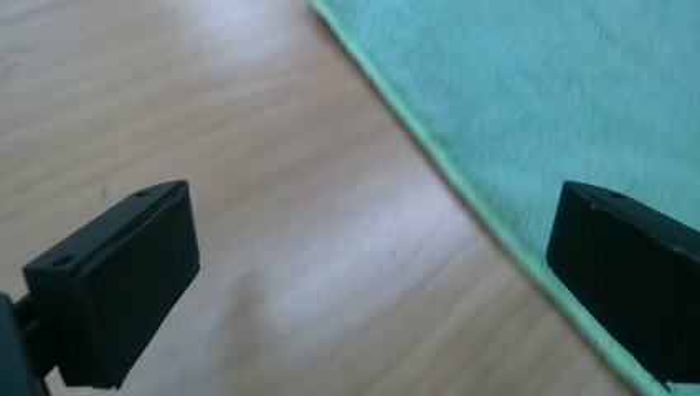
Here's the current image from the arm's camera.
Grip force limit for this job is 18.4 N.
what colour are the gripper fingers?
black
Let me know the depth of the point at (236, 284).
around 0.120 metres
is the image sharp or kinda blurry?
It's fairly soft and blurry, with some glare on the surface.
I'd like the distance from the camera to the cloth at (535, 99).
around 0.160 metres
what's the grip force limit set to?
18.4 N
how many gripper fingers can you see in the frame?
two
